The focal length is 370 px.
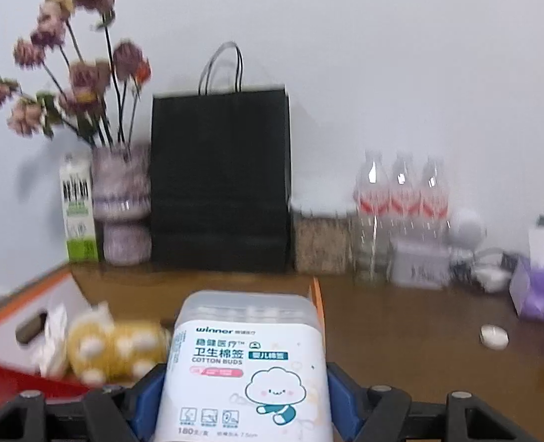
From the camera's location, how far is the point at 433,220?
66.5 centimetres

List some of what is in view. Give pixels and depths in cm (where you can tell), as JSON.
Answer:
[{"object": "cotton bud tub", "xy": [246, 371], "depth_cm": 10.6}, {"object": "box", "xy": [12, 366]}, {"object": "table", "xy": [420, 322], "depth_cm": 47.2}]

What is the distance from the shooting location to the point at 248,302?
0.453 ft

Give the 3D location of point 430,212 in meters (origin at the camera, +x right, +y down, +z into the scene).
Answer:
(0.302, -0.025, 0.666)

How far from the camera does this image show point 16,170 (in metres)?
0.825

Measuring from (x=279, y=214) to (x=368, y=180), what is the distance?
0.189 meters

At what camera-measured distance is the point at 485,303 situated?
0.528 m

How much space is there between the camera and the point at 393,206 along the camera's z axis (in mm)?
671

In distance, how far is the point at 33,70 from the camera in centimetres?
76.4

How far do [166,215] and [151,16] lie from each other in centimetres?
45.8

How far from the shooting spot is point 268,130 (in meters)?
0.614

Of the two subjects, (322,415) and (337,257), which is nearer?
(322,415)

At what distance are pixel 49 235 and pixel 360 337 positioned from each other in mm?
812

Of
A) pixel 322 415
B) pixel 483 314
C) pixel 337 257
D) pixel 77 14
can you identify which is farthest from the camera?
pixel 77 14

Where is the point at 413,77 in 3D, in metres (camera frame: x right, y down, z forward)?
(0.282, -0.295, 0.666)

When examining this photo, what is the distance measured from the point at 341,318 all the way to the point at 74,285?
0.367 metres

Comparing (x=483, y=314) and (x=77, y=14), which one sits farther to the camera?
(x=77, y=14)

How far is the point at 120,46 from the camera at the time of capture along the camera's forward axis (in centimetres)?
55.1
